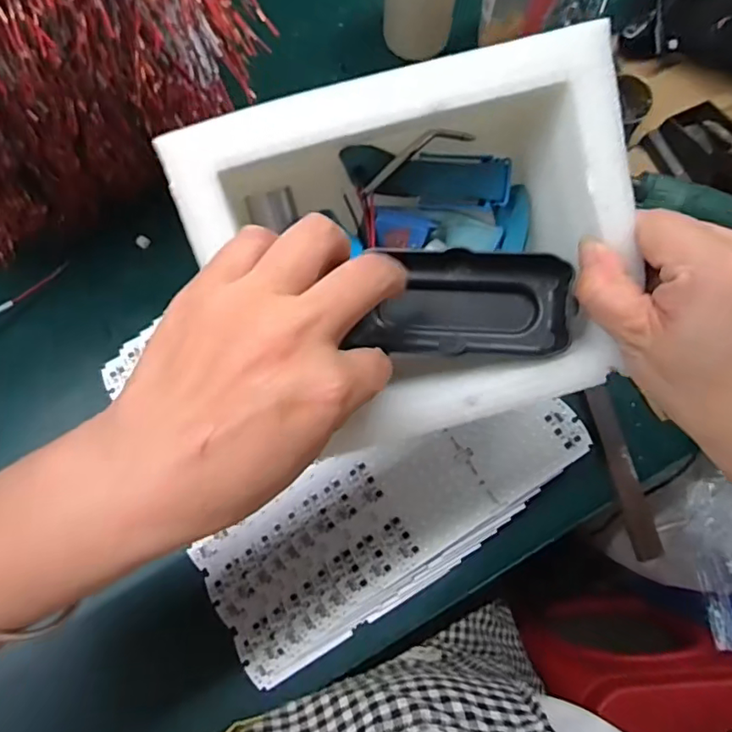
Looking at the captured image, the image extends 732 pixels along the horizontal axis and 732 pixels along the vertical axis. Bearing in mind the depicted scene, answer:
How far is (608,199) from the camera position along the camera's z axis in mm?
245

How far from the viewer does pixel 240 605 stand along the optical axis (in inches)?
17.13

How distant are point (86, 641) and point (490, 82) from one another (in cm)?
46.6

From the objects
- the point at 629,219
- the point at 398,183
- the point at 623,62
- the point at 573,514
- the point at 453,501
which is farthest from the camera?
the point at 623,62

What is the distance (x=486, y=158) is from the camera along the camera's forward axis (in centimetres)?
29.6

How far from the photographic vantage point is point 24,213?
0.496 meters

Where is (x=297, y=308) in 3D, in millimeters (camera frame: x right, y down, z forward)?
(-24, -20, 195)

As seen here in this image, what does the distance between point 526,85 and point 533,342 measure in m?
0.118

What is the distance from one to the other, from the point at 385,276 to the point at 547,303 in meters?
0.109

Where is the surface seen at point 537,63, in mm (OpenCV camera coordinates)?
(70, -124, 225)

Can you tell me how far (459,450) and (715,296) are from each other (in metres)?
0.251

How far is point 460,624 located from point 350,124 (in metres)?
0.470

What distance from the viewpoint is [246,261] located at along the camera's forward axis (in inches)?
8.14

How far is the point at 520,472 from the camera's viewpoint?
0.433 m

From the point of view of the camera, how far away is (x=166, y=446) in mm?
190

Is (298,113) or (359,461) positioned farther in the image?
(359,461)

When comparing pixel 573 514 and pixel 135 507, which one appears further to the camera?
pixel 573 514

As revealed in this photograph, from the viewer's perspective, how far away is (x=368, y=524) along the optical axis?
1.418ft

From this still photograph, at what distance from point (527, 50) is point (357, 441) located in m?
0.185

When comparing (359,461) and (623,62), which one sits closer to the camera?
(359,461)

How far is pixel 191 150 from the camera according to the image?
0.735ft

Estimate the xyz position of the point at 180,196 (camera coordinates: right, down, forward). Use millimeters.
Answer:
(-77, -71, 229)

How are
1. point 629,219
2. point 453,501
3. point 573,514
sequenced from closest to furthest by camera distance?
point 629,219 → point 453,501 → point 573,514
